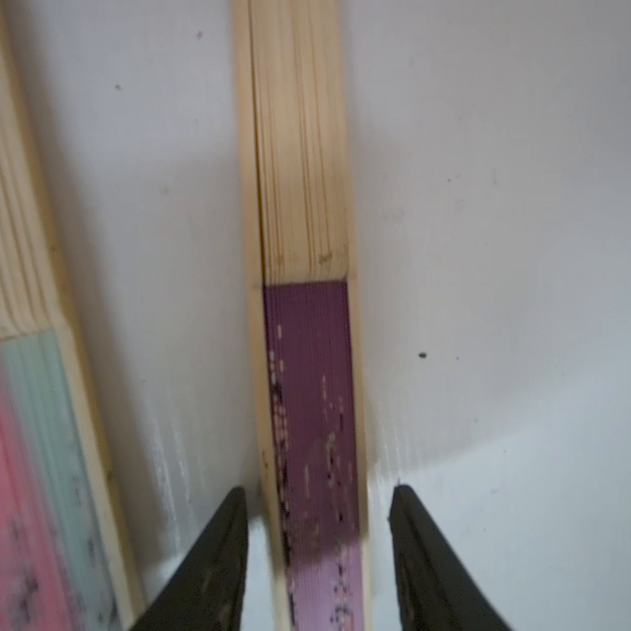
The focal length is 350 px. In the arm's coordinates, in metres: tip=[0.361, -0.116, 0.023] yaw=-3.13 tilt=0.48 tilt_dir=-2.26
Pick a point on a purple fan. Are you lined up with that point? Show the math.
Purple fan: at (308, 410)
Going straight down, the gripper lands at: (315, 512)
Error right in the image ≈ -0.003 m
Error up in the image ≈ 0.027 m
Image right, in the arm's axes = (cos(yaw), sin(yaw)) = (cos(-3.13), sin(-3.13)) = (-1.000, -0.012)
Image up, in the arm's axes = (-sin(yaw), cos(yaw)) = (0.012, -1.000)
Move = error right * image right + error up * image up = -0.003 * (-1.000, -0.012) + 0.027 * (0.012, -1.000) = (0.003, -0.027) m
New position = tip + move = (0.361, -0.116) + (0.003, -0.027) = (0.364, -0.143) m
Length of the move = sqrt(0.003^2 + (-0.027)^2) = 0.027 m
Lined up (within 0.02 m)? 0.027 >= 0.02, so no
